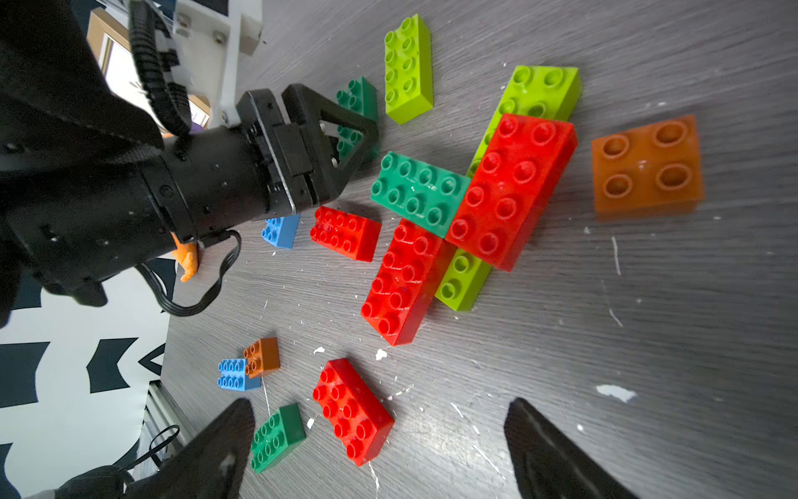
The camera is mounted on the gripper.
> Copying the photo's arrangement of the square orange brick at (x=647, y=166) and the dark green side brick at (x=417, y=189) onto a shelf, which side would the square orange brick at (x=647, y=166) occupy, left or right?
Options: right | left
right
> If this photo were mirrored horizontally, which would appear on the right, the red top brick at (x=511, y=189) or the square orange brick at (x=647, y=166)?
Options: the red top brick | the square orange brick
the red top brick
> If an outpainting tool extended the scene outward past the lime bottom brick at (x=539, y=86), away from the dark green side brick at (x=417, y=189), which border would grow, left or right?
Options: left | right
right
> In the camera's view, which way, right or left, should the lime bottom brick at (x=539, y=86) be pushed to move it away from the gripper?
Options: left | right
right
